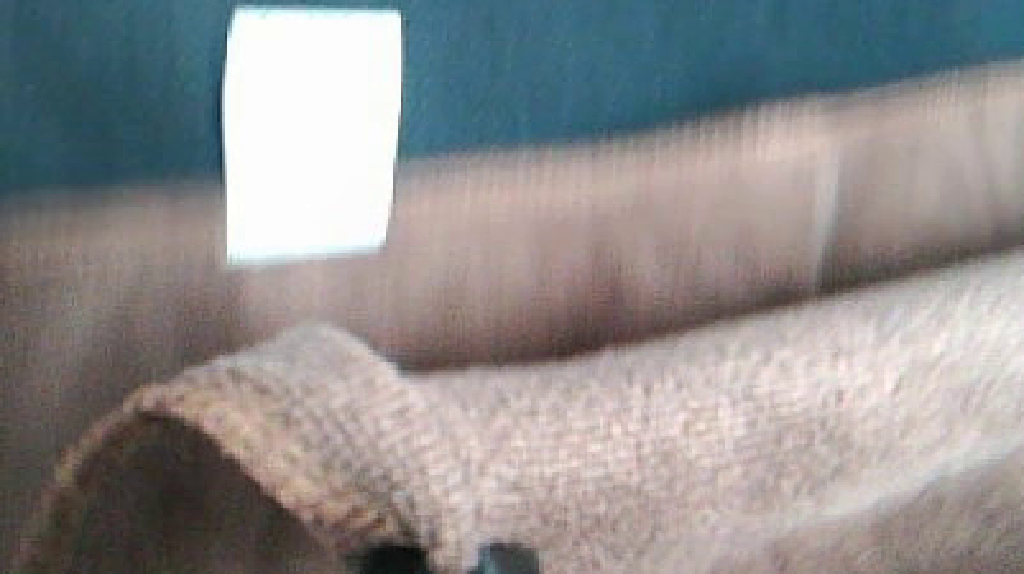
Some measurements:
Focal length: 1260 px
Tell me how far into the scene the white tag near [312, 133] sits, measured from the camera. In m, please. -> Approximately 0.209 m.
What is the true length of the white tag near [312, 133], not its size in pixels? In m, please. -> Approximately 0.043 m.
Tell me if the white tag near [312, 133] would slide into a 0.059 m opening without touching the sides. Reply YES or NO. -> YES.
